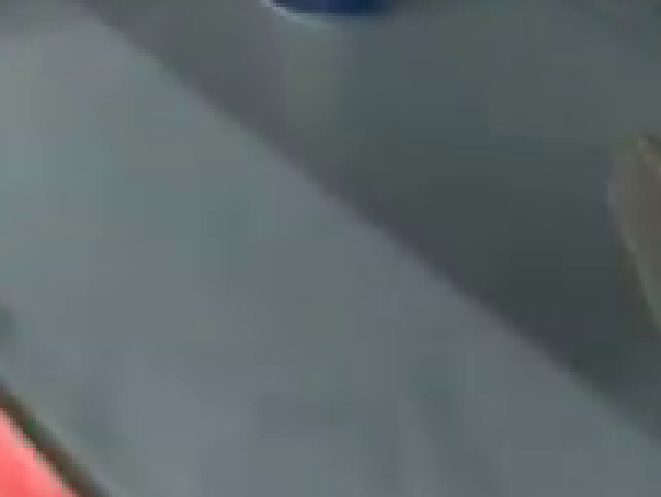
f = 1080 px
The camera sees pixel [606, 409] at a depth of 0.37 m.
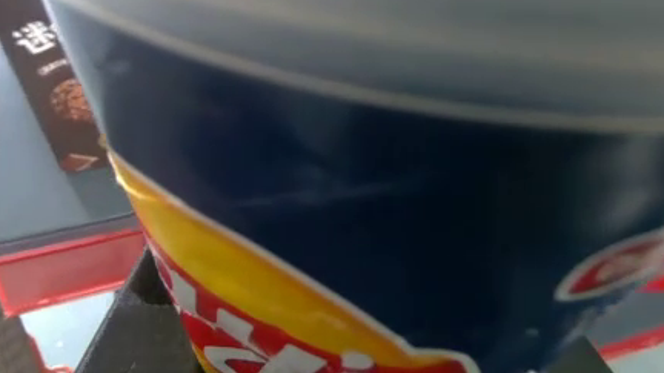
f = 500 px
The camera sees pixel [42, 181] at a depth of 0.31 m.
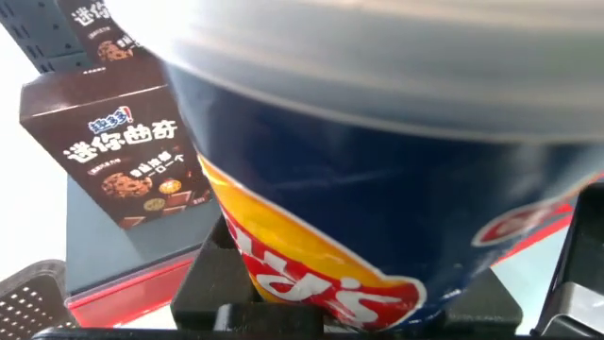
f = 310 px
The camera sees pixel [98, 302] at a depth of 0.25 m.
